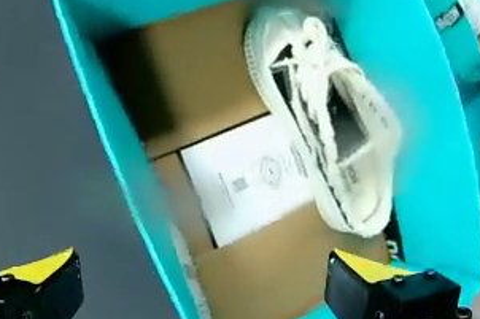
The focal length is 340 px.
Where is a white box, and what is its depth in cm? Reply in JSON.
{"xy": [248, 175], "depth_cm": 36.1}
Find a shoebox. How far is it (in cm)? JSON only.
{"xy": [153, 16], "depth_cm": 32.4}
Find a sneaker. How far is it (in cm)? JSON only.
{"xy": [323, 97], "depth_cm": 28.1}
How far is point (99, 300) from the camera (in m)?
0.331
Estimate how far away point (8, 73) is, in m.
0.323
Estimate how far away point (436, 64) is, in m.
0.244
